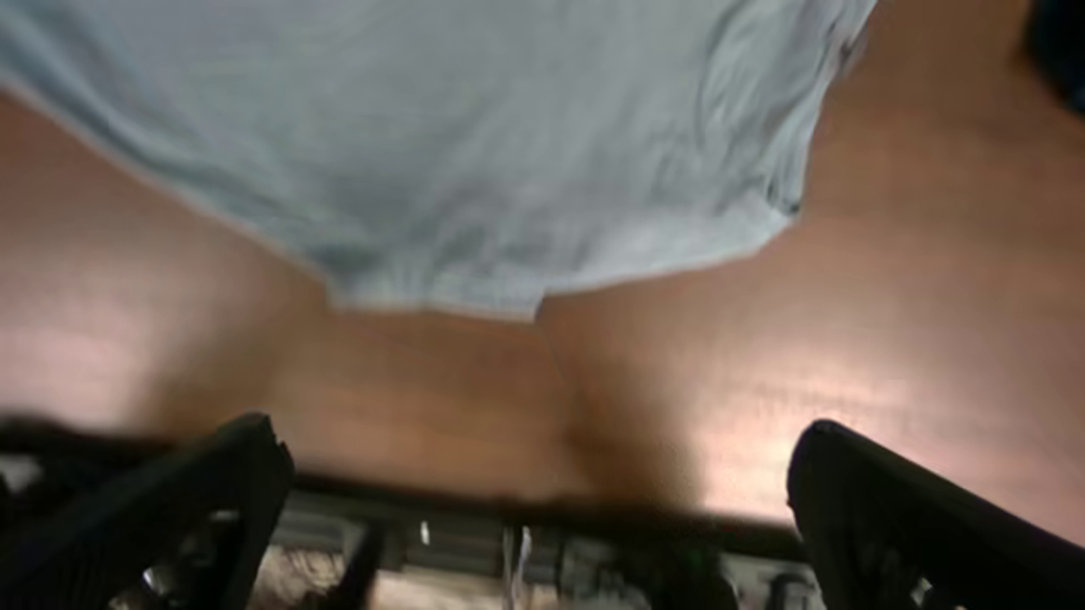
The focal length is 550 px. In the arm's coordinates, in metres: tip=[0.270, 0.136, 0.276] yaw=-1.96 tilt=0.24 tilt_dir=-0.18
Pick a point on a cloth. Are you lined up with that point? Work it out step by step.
Cloth: pixel (487, 153)
Spot straight below the gripper: (561, 270)
Gap right in the picture: about -0.050 m
Gap up in the picture: about 0.079 m
Picture right, in the arm's axes = (cos(yaw), sin(yaw)) = (cos(-1.96), sin(-1.96)) = (-0.379, -0.925)
Picture up, in the arm's axes = (-sin(yaw), cos(yaw)) = (0.925, -0.379)
Move = gap right * picture right + gap up * picture up = -0.050 * (-0.379, -0.925) + 0.079 * (0.925, -0.379) = (0.092, 0.016) m
Goal = tip + move = (0.270, 0.136) + (0.092, 0.016) = (0.362, 0.152) m
Length of the move = sqrt(0.092^2 + 0.016^2) = 0.093 m
Lined up (within 0.02 m)? 0.093 >= 0.02, so no
